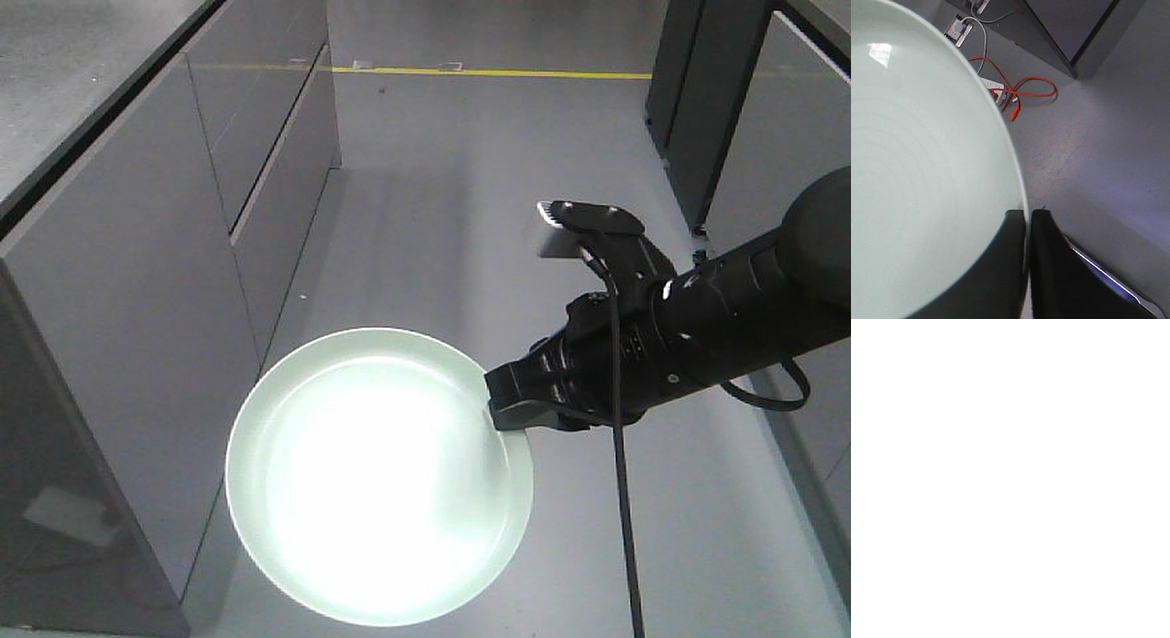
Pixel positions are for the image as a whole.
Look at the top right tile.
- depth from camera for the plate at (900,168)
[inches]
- 6.1 in
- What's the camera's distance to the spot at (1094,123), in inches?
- 45.4 in
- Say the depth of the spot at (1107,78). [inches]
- 45.8 in
